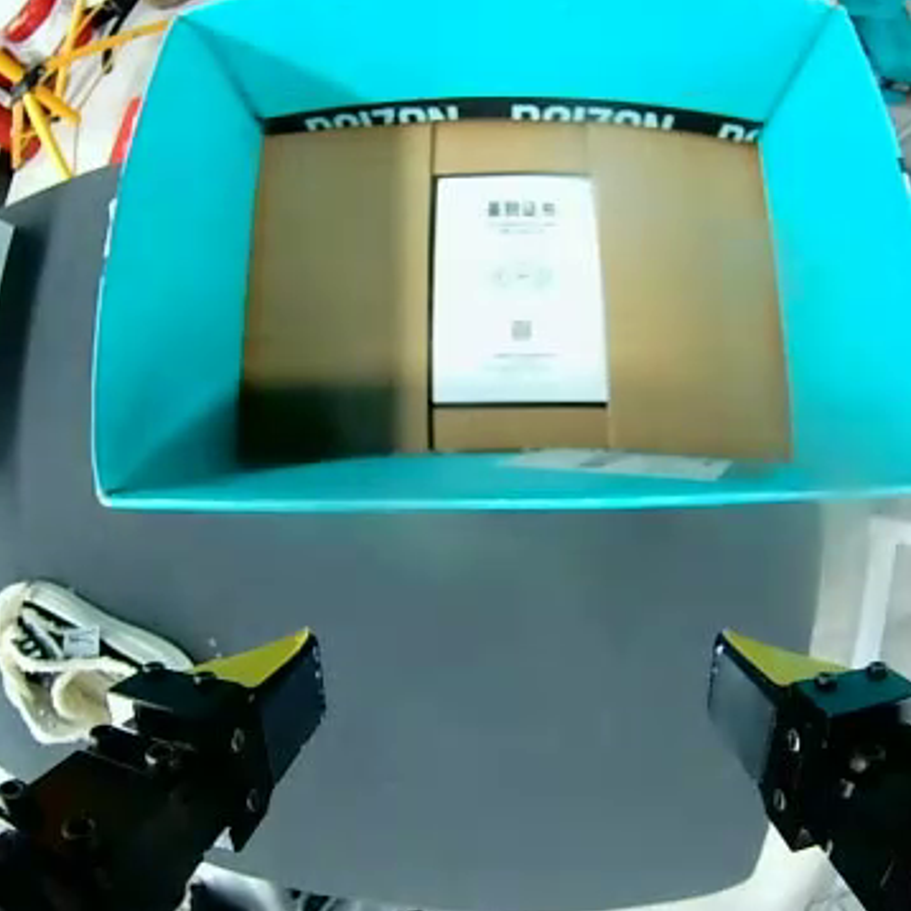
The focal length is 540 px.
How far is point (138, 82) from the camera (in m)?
1.001
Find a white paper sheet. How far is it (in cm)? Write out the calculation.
Location: (520, 286)
Edge pixels: (433, 290), (601, 290)
Span in pixels = 601 - 433 = 168 px
Actual span ~ 11.3 cm
Distance from the camera = focal length * actual span / span in pixels = 540 * 11.3 / 168 = 36.3 cm
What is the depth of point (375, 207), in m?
0.345
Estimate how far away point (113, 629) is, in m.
0.333
